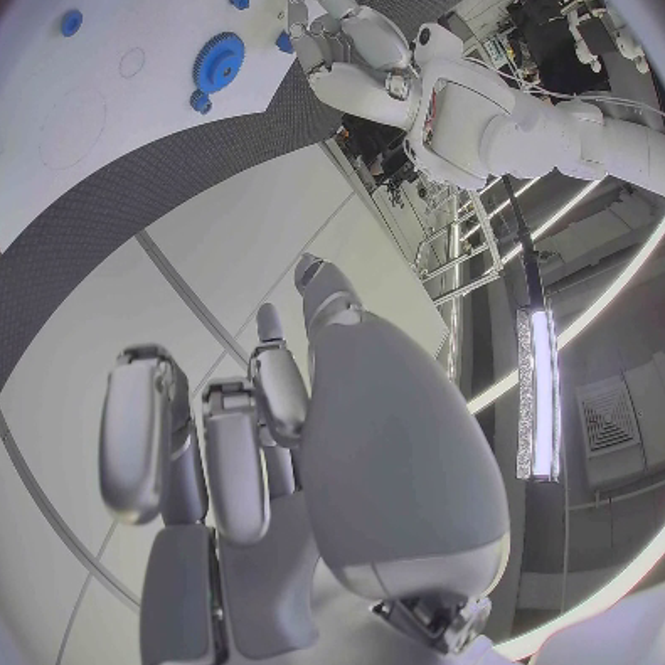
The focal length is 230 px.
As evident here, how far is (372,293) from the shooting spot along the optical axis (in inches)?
51.82

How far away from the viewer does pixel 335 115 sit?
0.56 metres

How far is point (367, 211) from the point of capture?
124.9cm

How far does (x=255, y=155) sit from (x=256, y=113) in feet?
0.44

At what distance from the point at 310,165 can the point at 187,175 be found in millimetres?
937

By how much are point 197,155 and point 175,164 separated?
0.04 m

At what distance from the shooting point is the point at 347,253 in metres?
1.27

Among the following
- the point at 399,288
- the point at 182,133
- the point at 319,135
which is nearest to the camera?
the point at 182,133

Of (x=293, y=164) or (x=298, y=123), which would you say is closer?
(x=298, y=123)

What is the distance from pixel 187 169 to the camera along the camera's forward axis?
29.0 centimetres

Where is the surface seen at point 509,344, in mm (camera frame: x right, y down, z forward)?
(1928, 70, 2042)

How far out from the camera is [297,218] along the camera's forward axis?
1124 mm

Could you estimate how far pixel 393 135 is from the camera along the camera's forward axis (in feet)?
4.72

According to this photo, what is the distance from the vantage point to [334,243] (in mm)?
1255

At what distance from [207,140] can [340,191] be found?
105.9cm

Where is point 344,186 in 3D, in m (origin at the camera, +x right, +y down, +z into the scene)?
(0.067, -0.681, 1.225)
